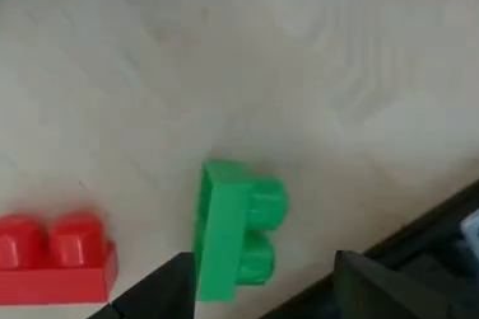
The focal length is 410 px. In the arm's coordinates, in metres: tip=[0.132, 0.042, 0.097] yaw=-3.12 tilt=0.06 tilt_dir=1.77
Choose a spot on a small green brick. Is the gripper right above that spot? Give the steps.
Small green brick: at (242, 202)
Going straight down, the gripper lands at: (242, 150)
Offset right in the image ≈ -0.001 m
Offset up in the image ≈ -0.016 m
Image right, in the arm's axes = (cos(yaw), sin(yaw)) = (cos(-3.12), sin(-3.12)) = (-1.000, -0.022)
Image up, in the arm's axes = (-sin(yaw), cos(yaw)) = (0.022, -1.000)
Move = offset right · image right + offset up · image up = -0.001 · (-1.000, -0.022) + (-0.016) · (0.022, -1.000) = (0.001, 0.016) m
Target = tip + move = (0.132, 0.042) + (0.001, 0.016) = (0.133, 0.058) m
Length of the move = √(0.001² + 0.016²) = 0.016 m
Lined up (within 0.02 m)? 0.016 < 0.02, so yes
